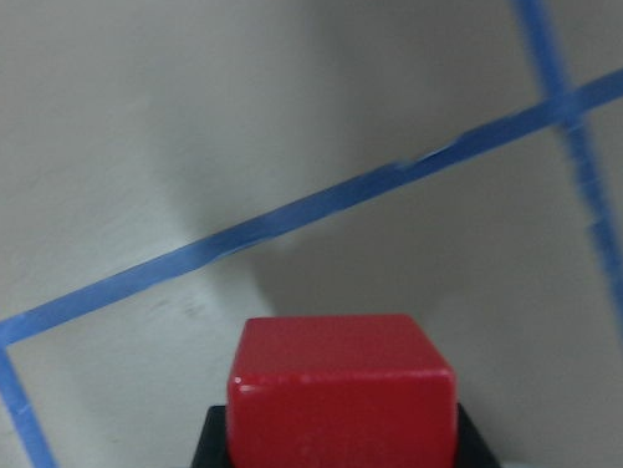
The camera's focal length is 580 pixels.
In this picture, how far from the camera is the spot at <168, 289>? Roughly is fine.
~23 cm.
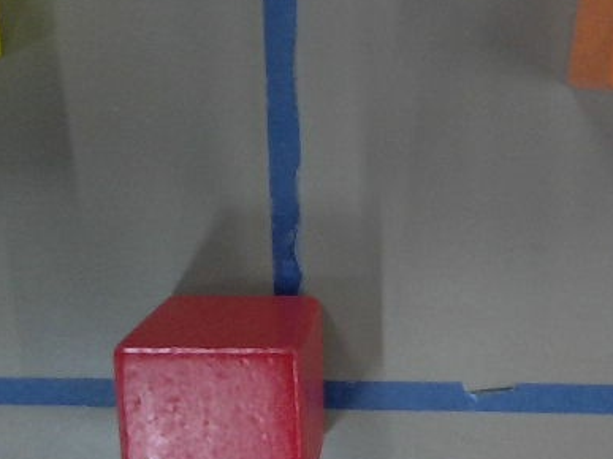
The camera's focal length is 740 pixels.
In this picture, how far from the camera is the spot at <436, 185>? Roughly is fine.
~22 cm.
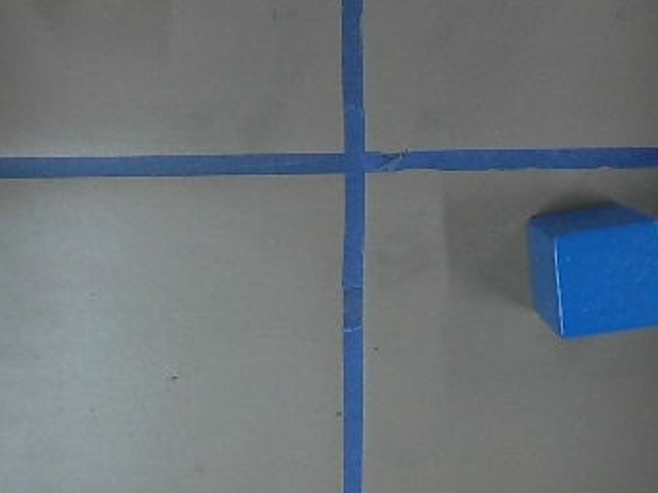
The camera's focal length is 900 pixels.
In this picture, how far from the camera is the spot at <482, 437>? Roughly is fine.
~48 cm.
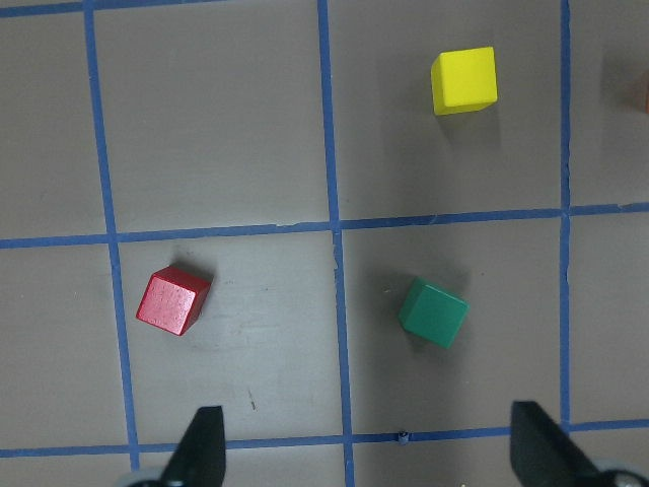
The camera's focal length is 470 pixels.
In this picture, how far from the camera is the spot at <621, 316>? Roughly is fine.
~51 cm.
